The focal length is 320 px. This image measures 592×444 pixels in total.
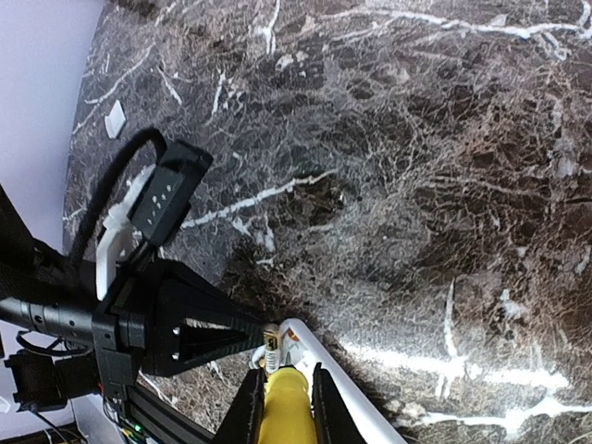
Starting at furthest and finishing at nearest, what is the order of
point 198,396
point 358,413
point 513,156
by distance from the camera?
1. point 198,396
2. point 358,413
3. point 513,156

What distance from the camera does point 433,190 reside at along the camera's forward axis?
0.162 metres

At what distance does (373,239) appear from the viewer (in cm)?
18.1

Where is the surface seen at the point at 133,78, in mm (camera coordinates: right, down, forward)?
(-203, -191, 356)

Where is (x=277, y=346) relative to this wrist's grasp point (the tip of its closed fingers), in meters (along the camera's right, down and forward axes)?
(-0.007, 0.030, 0.106)

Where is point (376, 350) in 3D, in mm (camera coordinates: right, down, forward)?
(54, 77, 177)

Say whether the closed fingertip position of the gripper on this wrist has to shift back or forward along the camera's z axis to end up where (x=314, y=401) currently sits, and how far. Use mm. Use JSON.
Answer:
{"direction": "back", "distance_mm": 20}

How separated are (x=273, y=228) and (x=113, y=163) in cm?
12.5

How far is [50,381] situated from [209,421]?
252mm

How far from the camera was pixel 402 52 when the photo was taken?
0.171m

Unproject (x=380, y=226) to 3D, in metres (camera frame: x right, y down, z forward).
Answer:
(0.054, 0.002, 0.179)

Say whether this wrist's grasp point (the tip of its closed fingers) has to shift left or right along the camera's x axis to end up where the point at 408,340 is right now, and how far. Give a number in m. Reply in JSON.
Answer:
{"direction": "right", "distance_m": 0.070}

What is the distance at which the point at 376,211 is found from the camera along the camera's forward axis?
7.13 inches

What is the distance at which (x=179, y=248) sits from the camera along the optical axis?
27.8 centimetres

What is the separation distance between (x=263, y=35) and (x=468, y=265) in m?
0.230

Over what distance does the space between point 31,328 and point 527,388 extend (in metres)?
0.302

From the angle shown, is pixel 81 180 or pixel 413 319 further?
pixel 81 180

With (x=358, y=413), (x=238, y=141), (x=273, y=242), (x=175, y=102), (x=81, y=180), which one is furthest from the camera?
(x=81, y=180)

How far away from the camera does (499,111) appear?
0.460ft

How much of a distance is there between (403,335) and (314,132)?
0.140 metres

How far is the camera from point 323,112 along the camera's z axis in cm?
20.2

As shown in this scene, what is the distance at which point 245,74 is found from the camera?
0.242 metres

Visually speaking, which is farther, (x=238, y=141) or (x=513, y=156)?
(x=238, y=141)

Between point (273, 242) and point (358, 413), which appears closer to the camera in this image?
point (358, 413)

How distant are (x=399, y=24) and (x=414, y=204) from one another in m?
0.120

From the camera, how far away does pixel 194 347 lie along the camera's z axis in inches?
7.37

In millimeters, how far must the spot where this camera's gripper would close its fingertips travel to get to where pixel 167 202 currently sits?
100
